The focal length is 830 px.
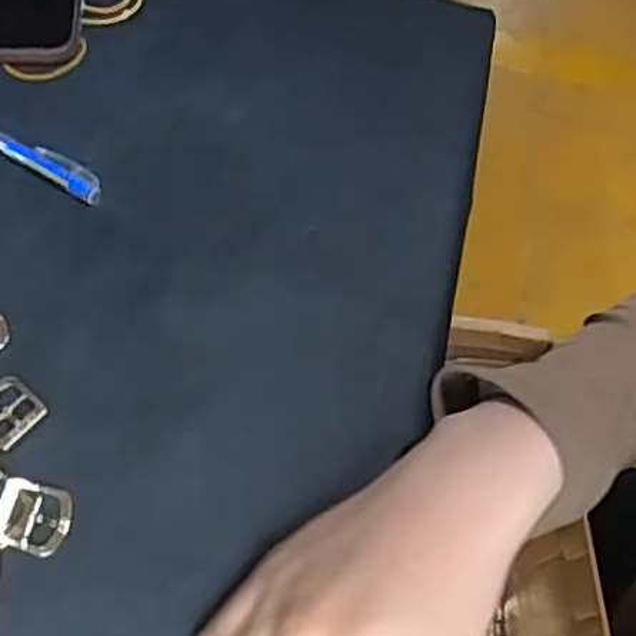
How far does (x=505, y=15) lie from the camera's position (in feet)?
5.275

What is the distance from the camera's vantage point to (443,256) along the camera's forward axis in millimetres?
405

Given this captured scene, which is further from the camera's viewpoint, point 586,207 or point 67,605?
point 586,207

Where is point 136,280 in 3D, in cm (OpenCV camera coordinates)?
(-8.3, -1.7, 37.8)

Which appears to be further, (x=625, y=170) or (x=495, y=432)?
(x=625, y=170)

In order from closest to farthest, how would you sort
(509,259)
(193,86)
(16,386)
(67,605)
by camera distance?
(67,605), (16,386), (193,86), (509,259)

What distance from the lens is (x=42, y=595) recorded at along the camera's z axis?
313 millimetres

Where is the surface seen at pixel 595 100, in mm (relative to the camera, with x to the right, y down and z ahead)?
(502, -394, 1509)

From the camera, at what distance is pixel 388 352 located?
0.380 metres

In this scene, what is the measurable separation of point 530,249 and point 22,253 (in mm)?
1030

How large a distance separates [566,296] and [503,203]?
0.613 feet

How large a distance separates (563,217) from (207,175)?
3.373 feet

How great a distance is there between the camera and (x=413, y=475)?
316 mm

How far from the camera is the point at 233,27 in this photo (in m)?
0.458

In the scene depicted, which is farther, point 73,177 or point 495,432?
point 73,177

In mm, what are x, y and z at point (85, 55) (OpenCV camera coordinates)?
(-127, -143, 436)

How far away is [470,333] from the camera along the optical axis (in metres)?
0.466

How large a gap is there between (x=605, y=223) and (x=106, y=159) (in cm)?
108.7

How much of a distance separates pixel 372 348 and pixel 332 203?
0.081 meters

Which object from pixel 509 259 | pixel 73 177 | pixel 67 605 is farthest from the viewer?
pixel 509 259

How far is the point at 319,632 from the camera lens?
0.906 ft

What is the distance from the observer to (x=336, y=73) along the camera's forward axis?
1.502 ft

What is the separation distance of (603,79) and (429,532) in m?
1.433
